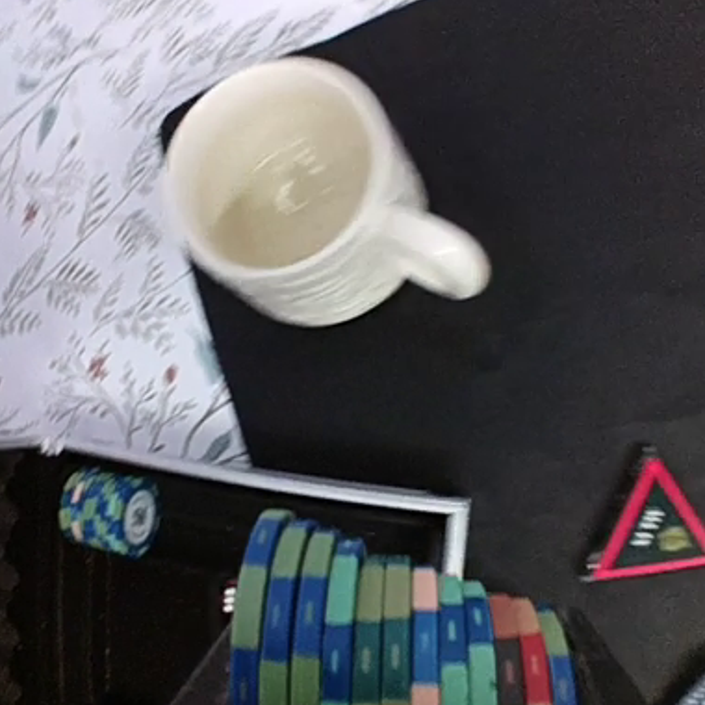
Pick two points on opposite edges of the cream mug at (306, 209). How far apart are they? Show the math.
True size ≈ 11.8 cm
Endpoints: (219, 86), (374, 306)
Size in the image = √((374 − 219)² + (306 − 86)²) = 269 px
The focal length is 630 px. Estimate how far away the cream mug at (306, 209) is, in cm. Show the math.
Distance = focal length × true size ÷ size in the image = 630 × 11.8 ÷ 269 = 27.6 cm
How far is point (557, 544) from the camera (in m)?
0.275
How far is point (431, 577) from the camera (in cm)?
7.7
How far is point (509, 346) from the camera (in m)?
0.292
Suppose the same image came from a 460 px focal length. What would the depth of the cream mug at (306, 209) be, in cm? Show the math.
Distance = focal length × true size ÷ size in the image = 460 × 11.8 ÷ 269 = 20.2 cm
